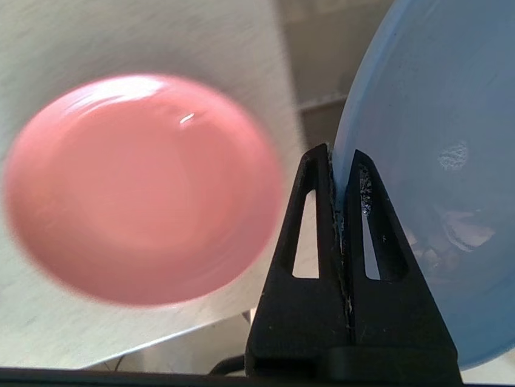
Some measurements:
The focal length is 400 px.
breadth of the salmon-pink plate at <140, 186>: 20.1cm
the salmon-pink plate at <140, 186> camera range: 31.4cm
